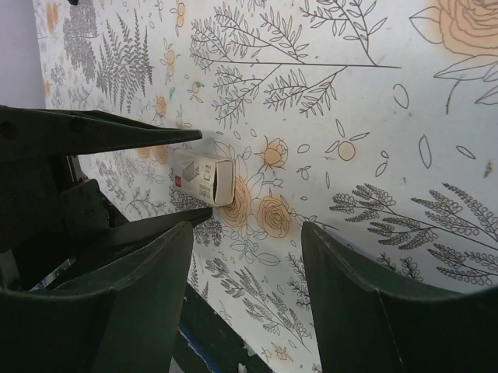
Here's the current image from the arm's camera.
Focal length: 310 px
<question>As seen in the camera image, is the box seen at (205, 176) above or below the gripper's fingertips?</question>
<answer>The box seen at (205, 176) appears above the gripper's fingertips in the camera image.</answer>
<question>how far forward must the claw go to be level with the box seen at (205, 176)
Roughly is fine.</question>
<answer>Roughly 6cm ahead of the tips.</answer>
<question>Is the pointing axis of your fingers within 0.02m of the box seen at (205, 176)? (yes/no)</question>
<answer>no</answer>
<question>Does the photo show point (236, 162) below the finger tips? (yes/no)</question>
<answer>No.</answer>
